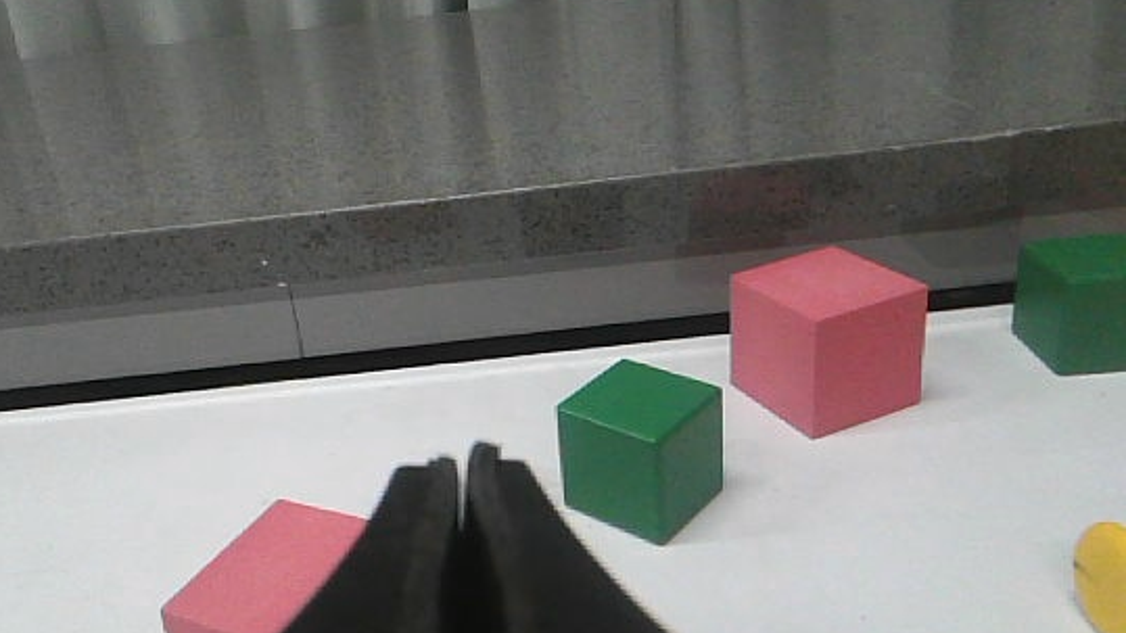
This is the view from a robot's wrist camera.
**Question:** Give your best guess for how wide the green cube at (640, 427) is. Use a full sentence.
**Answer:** A gripper closing on the green cube at (640, 427) needs an opening of about 6.5 cm.

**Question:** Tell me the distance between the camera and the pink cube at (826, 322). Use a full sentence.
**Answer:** The pink cube at (826, 322) has a depth from the camera of 43.6 cm.

